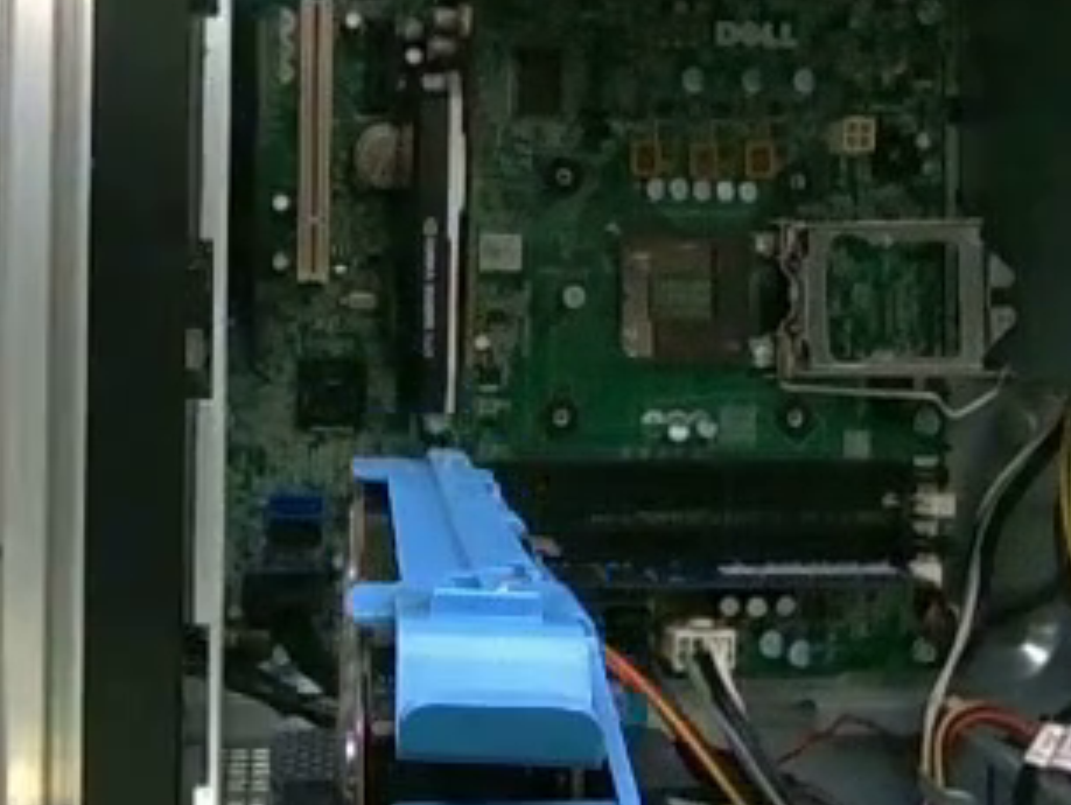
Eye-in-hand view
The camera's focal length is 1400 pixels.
The width of the square chip near (x=680, y=281) is 0.040 m.
The depth of the square chip near (x=680, y=281) is 0.433 m.
